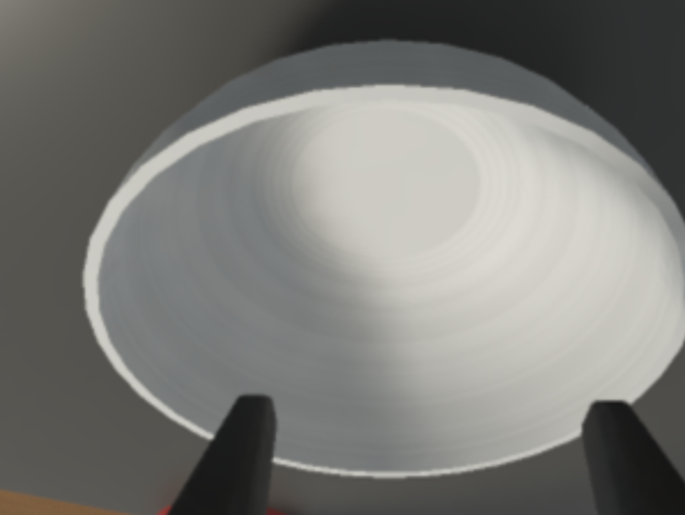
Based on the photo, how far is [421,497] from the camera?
1.219ft

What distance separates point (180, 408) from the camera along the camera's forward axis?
7.86 inches

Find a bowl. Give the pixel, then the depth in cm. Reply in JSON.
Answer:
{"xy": [391, 260], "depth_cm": 23.1}

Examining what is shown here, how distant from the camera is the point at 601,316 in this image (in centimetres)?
19.4

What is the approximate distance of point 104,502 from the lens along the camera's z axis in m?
0.392

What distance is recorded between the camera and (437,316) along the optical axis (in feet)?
0.768

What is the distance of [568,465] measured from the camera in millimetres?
338

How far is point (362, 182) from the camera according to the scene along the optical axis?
0.208 metres

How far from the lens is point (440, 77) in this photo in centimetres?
12.1
